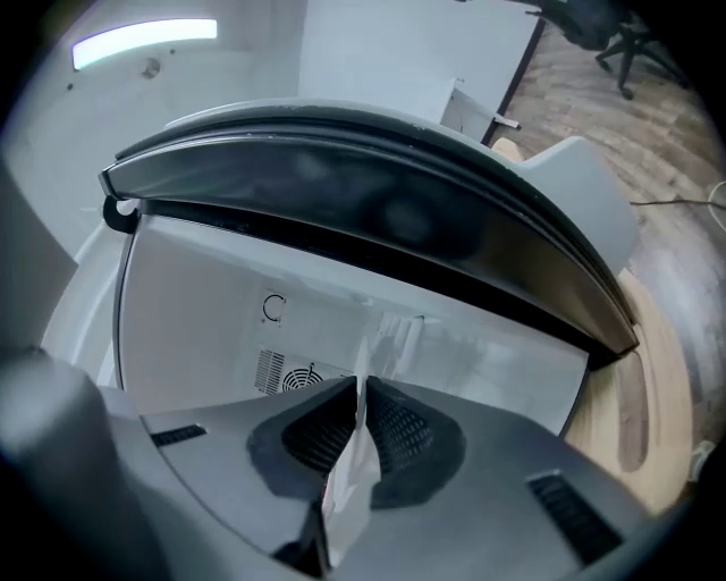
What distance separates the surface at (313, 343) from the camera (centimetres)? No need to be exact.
Estimated at 28 centimetres.

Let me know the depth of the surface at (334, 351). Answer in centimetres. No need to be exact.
The camera is 28 centimetres from the surface at (334, 351).

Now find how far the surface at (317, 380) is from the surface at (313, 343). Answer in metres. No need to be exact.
They're about 0.06 metres apart.

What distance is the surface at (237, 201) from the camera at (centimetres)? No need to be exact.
Roughly 7 centimetres from the viewpoint.

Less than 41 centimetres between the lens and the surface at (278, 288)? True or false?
True.

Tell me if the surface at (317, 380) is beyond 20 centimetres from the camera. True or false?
True.

